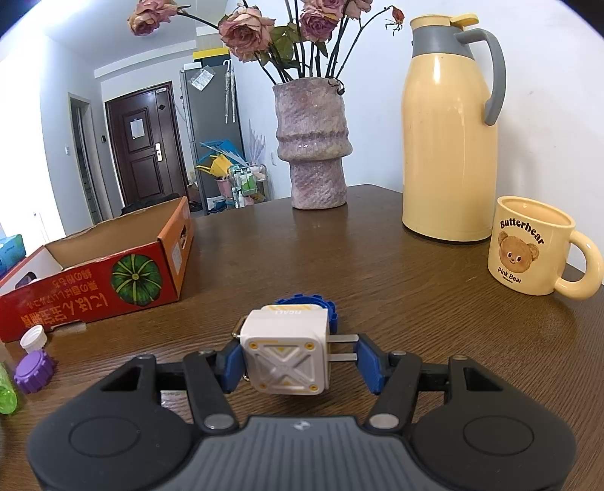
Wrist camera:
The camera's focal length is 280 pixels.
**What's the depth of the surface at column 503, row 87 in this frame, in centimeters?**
19.8 cm

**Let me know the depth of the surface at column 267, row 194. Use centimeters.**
200.0 cm

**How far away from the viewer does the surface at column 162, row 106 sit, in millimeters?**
3444 mm

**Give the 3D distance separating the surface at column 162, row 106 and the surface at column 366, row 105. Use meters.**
4.231 m

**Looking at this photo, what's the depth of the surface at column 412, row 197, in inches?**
13.9 in

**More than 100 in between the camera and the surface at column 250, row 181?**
No

